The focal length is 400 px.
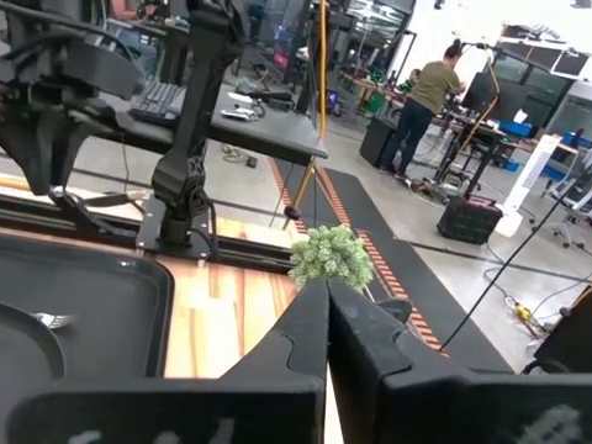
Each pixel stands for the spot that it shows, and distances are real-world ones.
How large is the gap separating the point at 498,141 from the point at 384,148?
1056 millimetres

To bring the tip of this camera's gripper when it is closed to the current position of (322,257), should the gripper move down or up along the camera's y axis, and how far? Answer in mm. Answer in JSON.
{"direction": "down", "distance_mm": 38}

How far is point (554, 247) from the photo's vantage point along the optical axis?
3929 mm

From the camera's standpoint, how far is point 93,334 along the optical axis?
1.661 ft

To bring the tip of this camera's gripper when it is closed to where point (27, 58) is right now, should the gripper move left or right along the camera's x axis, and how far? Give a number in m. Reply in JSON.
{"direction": "left", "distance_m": 0.222}

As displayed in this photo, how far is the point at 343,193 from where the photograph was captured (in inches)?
132.13

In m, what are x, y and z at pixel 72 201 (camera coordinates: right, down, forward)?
(-0.365, -0.033, 0.641)

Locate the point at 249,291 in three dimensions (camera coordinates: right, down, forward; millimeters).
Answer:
(-80, 120, 686)

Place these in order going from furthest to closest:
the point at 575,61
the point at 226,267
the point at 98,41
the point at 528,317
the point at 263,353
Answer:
1. the point at 575,61
2. the point at 528,317
3. the point at 226,267
4. the point at 98,41
5. the point at 263,353

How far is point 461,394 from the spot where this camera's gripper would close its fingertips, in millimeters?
73

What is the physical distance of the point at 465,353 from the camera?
2.00 meters

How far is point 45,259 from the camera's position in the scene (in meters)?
0.59

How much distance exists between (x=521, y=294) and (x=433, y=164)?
2057mm

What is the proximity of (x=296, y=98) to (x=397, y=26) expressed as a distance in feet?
12.91

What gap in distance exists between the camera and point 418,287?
7.910 ft

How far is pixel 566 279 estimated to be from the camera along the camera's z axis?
3309 mm

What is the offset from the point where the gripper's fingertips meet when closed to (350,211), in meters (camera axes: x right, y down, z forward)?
(0.412, -0.099, 2.969)

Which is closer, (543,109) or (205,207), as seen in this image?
(205,207)

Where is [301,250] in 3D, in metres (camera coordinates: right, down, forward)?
(0.009, 0.049, 0.679)

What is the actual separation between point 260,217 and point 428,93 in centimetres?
218.9

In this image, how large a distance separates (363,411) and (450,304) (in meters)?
2.53

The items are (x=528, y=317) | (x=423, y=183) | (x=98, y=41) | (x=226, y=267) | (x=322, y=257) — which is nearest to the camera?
(x=98, y=41)

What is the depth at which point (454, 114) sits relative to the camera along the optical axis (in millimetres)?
3786

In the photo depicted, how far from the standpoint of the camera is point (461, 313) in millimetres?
2324

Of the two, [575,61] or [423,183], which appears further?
[575,61]

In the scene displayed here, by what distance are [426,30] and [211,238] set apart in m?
4.90

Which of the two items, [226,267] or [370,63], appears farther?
[370,63]
